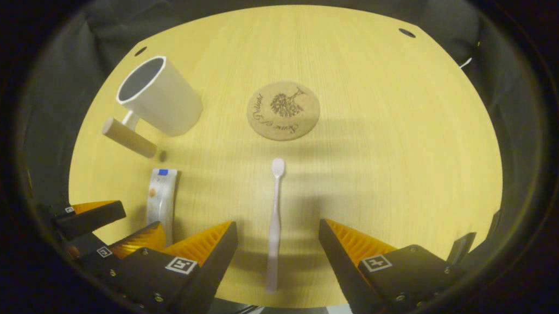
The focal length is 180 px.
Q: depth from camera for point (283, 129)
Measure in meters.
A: approx. 0.238 meters
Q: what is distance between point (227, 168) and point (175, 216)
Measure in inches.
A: approx. 4.7 inches
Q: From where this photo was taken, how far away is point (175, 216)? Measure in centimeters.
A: approx. 21.8 centimeters
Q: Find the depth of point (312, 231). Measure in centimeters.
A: approx. 19.2 centimeters
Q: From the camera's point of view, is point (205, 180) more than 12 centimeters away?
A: yes
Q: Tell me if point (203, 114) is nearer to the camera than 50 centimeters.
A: yes
